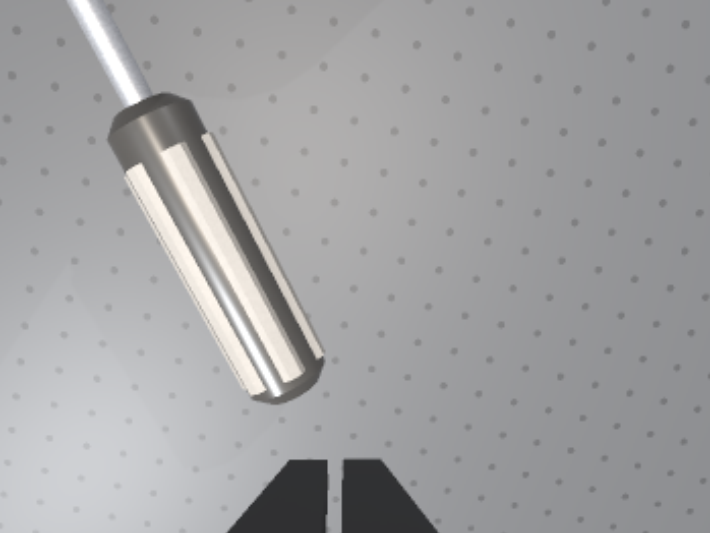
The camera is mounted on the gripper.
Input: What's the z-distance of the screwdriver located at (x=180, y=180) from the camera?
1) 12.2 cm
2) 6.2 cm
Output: 1) 12.2 cm
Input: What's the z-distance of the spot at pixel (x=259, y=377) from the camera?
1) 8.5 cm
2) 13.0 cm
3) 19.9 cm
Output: 2) 13.0 cm
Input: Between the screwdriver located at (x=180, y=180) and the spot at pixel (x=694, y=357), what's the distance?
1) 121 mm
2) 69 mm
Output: 1) 121 mm
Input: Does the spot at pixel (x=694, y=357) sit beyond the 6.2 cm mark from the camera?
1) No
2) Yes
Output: 2) Yes
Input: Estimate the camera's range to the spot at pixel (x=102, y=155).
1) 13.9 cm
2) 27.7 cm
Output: 1) 13.9 cm
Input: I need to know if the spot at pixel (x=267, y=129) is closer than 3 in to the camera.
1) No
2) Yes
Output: 1) No
